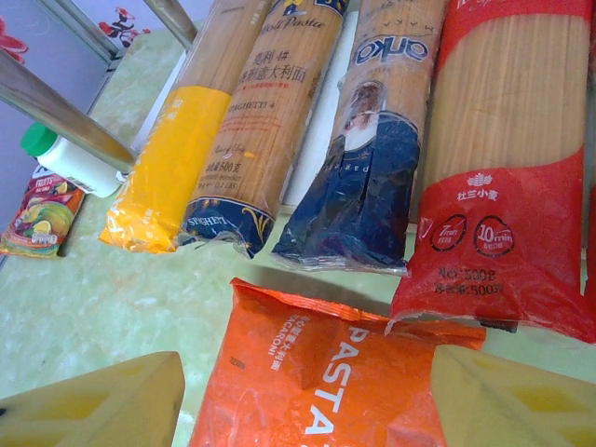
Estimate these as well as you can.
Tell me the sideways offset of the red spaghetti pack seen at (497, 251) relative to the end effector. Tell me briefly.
8.5 centimeters to the right, roughly.
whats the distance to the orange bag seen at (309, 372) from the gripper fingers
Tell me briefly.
13.7 centimeters in a straight line.
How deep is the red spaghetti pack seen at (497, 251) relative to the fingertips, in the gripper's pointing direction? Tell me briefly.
6.9 centimeters from the fingertips.
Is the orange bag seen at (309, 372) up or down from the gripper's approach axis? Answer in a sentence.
It's down in the gripper's frame.
